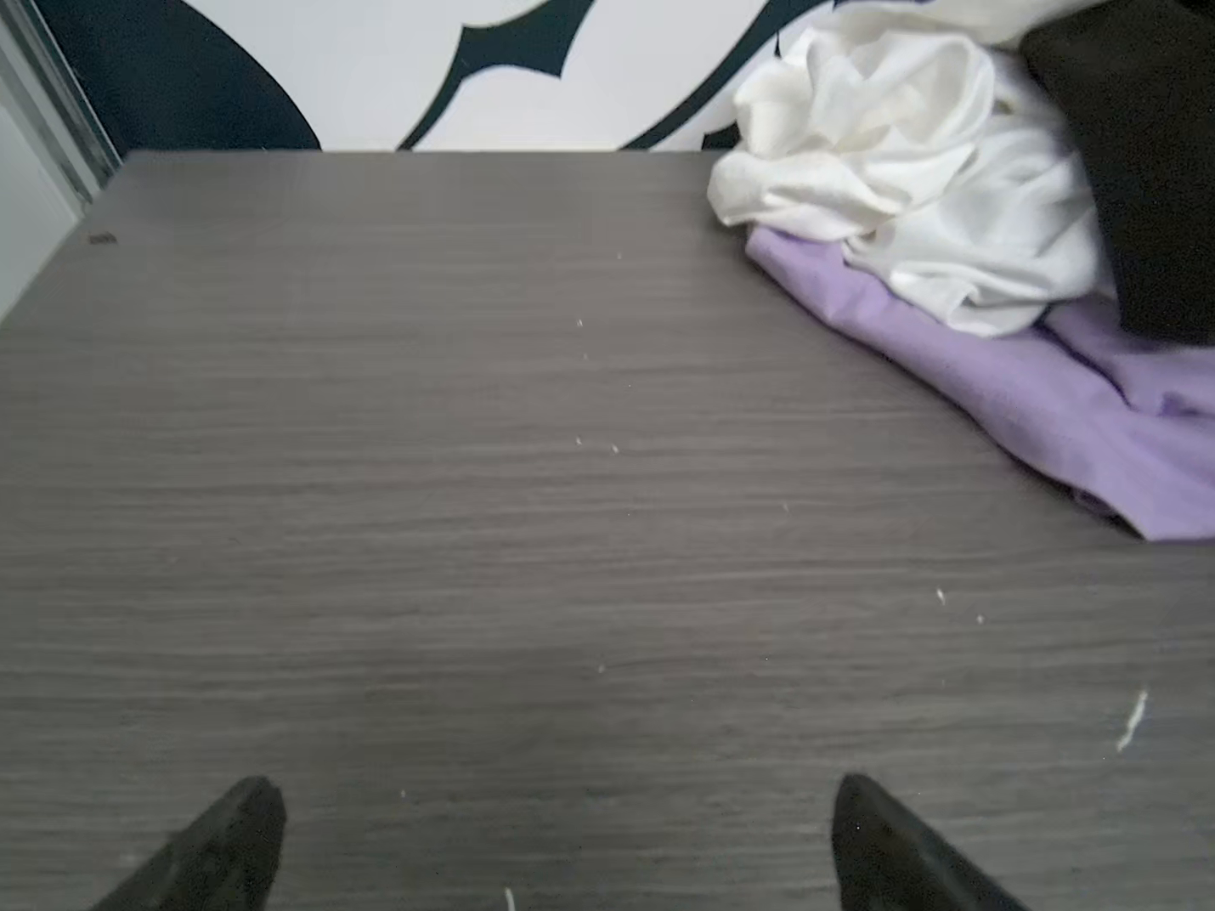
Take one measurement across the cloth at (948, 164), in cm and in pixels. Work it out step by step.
Actual span ≈ 16.0 cm
Opposite edges: (751, 75), (1097, 232)
Span in pixels = sqrt((1097 - 751)^2 + (232 - 75)^2) = 380 px
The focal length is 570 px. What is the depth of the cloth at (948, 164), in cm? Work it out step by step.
Depth = focal length * actual span / span in pixels = 570 * 16.0 / 380 = 24.0 cm
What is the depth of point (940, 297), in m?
0.238
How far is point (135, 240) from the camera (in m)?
0.318
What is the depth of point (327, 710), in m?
0.171
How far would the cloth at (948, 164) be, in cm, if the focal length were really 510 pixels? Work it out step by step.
Depth = focal length * actual span / span in pixels = 510 * 16.0 / 380 = 21.5 cm
